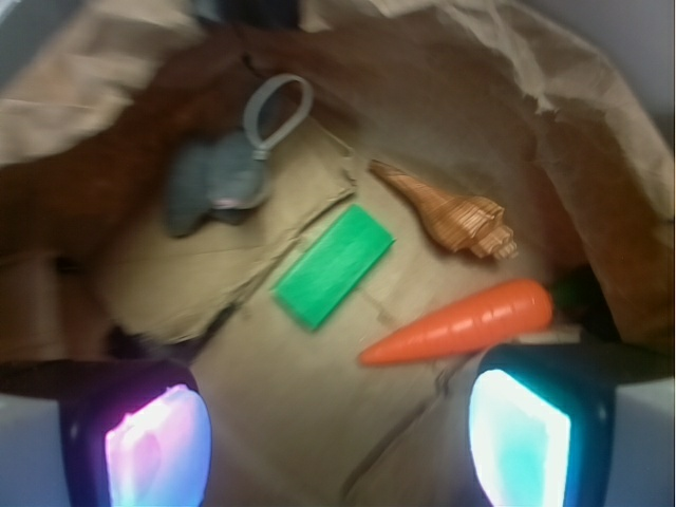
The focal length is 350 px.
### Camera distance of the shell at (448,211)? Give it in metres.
0.167 metres from the camera.

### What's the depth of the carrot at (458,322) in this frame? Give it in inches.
Around 6.5 inches.

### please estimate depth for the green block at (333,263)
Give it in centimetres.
17.4 centimetres, roughly.

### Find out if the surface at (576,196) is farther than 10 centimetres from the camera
Yes

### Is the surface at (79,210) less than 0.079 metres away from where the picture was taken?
No

